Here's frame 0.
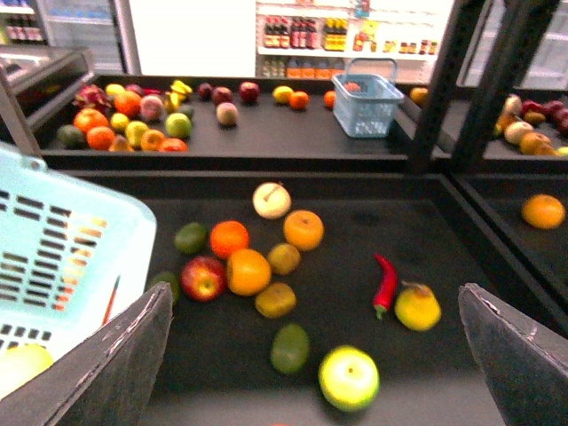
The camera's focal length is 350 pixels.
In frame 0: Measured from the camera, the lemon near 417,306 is 604 mm away.
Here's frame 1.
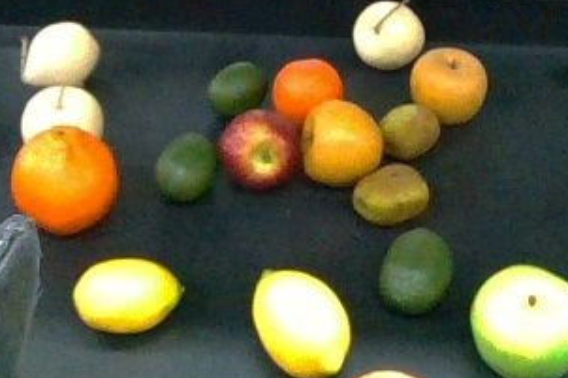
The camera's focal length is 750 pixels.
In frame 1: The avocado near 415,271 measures 57 mm across.
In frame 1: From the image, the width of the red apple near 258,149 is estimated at 76 mm.
